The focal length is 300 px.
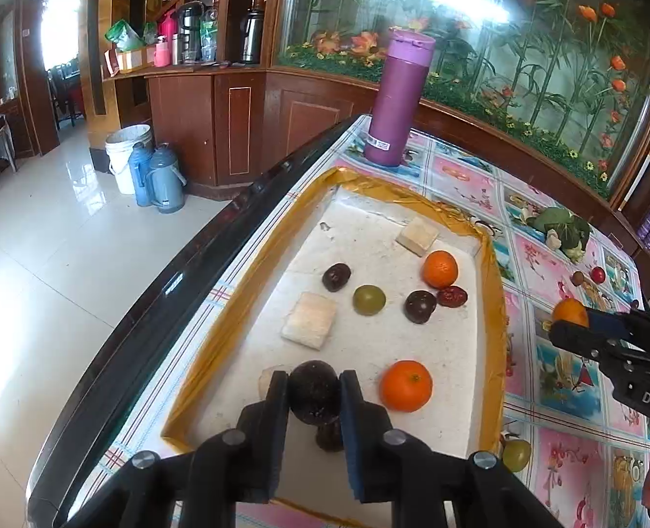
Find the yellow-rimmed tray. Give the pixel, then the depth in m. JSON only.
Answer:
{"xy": [495, 308], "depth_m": 0.229}

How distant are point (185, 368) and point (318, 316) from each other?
99mm

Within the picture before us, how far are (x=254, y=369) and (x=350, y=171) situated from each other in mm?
219

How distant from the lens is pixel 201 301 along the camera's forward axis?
0.718 ft

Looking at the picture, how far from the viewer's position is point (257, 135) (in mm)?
1383

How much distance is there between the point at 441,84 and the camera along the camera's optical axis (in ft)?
3.481

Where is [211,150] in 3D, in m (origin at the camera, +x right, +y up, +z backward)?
(-0.550, 0.578, -1.341)

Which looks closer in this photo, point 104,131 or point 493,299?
point 493,299

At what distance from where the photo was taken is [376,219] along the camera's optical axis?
32.3 cm

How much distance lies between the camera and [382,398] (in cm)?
17.9

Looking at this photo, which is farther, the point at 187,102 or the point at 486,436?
the point at 187,102

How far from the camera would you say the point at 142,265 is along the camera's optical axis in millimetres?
1179

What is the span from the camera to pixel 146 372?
0.558 feet

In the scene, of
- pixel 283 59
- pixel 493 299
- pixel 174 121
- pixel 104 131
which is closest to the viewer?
pixel 493 299

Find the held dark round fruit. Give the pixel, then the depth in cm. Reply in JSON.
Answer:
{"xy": [315, 398], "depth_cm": 10.7}

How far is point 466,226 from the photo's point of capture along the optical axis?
301 millimetres

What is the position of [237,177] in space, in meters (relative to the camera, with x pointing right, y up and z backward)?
(-0.464, 0.474, -1.517)

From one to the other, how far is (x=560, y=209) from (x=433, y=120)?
0.859m

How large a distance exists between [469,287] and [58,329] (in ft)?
4.677
